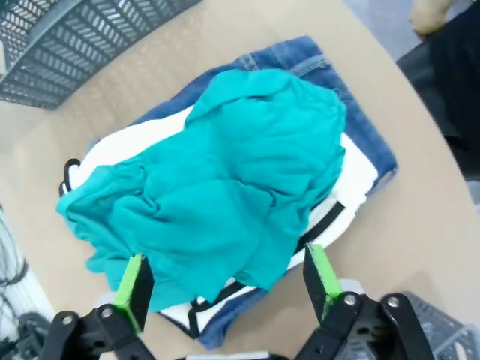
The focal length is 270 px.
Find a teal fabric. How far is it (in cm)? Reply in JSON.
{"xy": [215, 200], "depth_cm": 22.7}
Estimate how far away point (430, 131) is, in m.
0.272
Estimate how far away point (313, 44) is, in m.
0.240
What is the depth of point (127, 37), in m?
0.282
